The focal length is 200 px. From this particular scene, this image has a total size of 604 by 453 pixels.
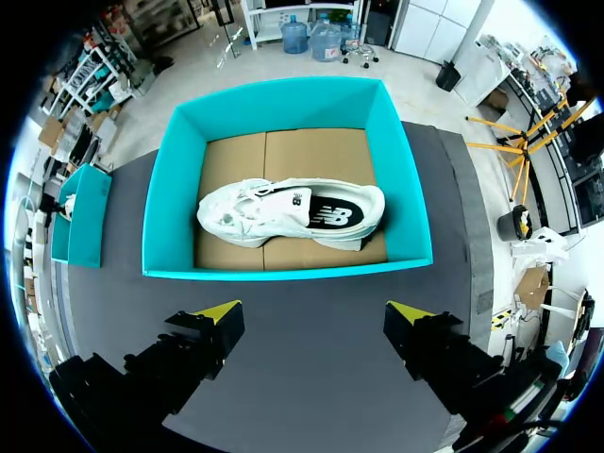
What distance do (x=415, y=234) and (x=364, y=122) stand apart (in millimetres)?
262

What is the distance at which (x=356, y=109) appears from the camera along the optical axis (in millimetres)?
314

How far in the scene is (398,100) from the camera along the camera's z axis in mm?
1344

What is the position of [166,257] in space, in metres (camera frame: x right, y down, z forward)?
(-0.232, 0.038, 0.245)

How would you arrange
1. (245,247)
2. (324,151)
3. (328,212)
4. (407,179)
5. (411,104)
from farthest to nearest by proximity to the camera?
(411,104)
(324,151)
(245,247)
(328,212)
(407,179)

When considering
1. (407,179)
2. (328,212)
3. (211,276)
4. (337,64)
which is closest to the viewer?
(211,276)

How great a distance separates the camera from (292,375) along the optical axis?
29.5 centimetres

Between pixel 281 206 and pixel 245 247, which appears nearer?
pixel 281 206

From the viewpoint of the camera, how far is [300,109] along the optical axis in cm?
31.5

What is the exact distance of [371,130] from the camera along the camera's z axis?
0.337 meters

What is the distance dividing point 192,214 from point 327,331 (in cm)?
33.1

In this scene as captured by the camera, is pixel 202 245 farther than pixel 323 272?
Yes

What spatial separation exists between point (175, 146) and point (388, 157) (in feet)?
1.182

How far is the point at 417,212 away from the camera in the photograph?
21.2cm

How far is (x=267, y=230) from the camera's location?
0.832 feet

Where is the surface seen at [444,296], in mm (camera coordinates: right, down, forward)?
(256, 128, 319)

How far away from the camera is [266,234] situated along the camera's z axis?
10.32 inches

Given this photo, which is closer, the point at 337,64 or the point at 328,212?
the point at 328,212

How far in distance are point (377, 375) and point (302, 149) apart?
461 mm

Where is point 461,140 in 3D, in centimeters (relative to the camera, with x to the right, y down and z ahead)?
(40.4, -25.4, 39.0)

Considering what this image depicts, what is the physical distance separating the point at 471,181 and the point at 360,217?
34.2cm

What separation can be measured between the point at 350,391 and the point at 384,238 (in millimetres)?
302

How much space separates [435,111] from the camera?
4.376 feet
